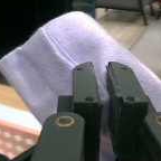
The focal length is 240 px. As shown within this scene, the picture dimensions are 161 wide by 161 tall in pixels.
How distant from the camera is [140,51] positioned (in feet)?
7.565

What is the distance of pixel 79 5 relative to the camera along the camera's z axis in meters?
1.594

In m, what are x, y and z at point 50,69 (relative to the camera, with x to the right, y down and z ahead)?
(-0.017, -0.006, 0.140)

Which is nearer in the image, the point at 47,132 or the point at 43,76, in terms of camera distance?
the point at 47,132

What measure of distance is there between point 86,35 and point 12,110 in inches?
13.79

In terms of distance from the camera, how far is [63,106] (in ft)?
0.297

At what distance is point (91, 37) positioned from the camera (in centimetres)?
14.9

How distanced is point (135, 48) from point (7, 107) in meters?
2.067

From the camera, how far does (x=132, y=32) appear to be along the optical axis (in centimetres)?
281.1

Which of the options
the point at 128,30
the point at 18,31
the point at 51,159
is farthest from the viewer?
the point at 128,30

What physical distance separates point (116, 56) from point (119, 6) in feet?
10.394

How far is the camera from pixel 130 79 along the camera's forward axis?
9.4cm

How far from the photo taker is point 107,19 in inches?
130.00

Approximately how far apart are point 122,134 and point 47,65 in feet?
0.237

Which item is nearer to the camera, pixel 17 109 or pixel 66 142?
pixel 66 142

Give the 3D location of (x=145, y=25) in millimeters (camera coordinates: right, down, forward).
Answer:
(828, -701, 3045)

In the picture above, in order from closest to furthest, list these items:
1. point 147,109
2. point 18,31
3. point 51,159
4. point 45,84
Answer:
point 51,159 < point 147,109 < point 45,84 < point 18,31

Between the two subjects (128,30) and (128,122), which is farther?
(128,30)

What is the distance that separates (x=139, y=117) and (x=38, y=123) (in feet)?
1.175

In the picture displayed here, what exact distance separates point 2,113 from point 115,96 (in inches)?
15.85

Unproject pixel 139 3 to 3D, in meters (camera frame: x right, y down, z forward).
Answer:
(0.741, -0.966, 3.022)

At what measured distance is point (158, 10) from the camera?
3.486 meters

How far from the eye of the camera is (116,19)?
3.290 m
